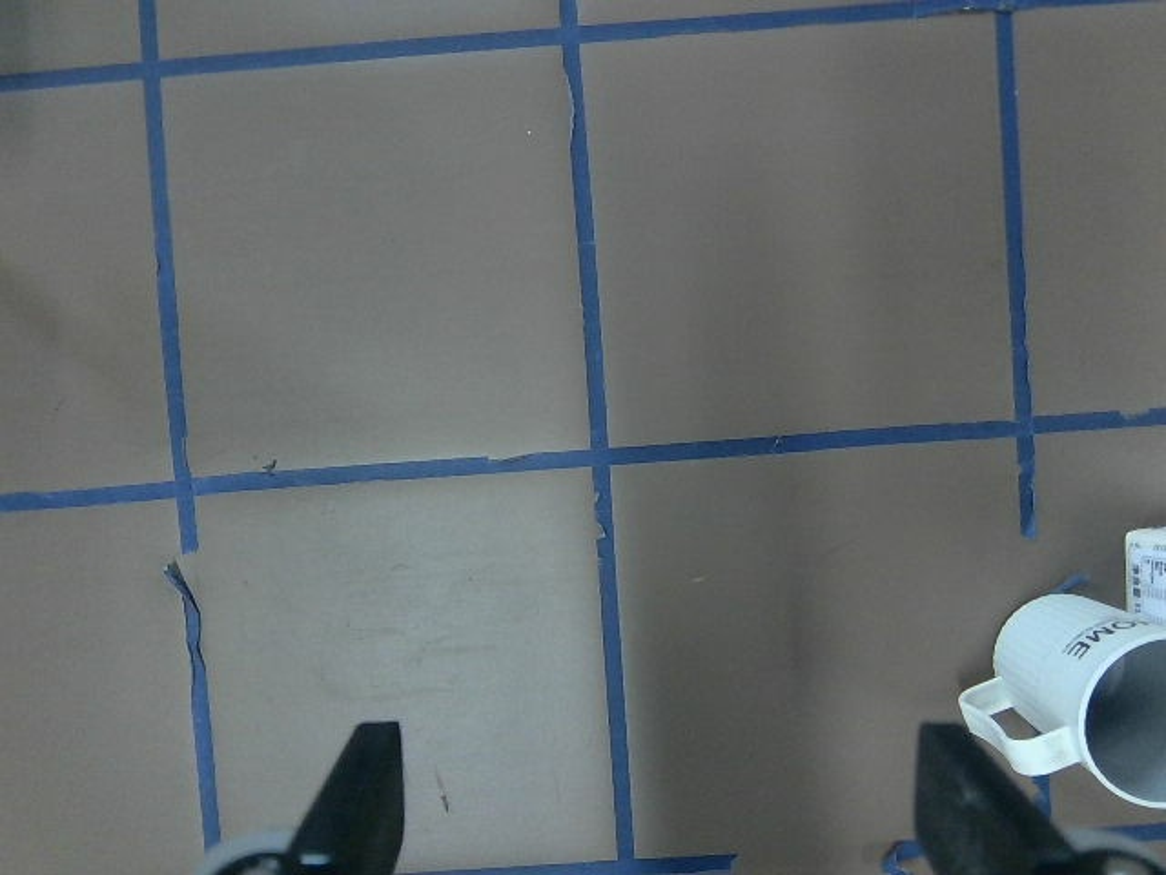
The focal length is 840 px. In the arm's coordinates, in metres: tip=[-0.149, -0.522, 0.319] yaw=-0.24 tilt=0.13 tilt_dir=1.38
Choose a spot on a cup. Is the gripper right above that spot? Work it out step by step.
Cup: at (1079, 664)
Where the gripper would land: (619, 550)
Error right in the picture ~ 0.216 m
Error up in the picture ~ -0.050 m
Picture right, in the arm's axes = (cos(yaw), sin(yaw)) = (cos(-0.24), sin(-0.24)) = (0.971, -0.238)
Picture up, in the arm's axes = (-sin(yaw), cos(yaw)) = (0.238, 0.971)
Move = error right * picture right + error up * picture up = 0.216 * (0.971, -0.238) + (-0.050) * (0.238, 0.971) = (0.198, -0.100) m
Target = tip + move = (-0.149, -0.522) + (0.198, -0.100) = (0.049, -0.622) m
Length of the move = sqrt(0.198**2 + (-0.100)**2) = 0.222 m
Lined up (within 0.02 m)? 0.222 >= 0.02, so no
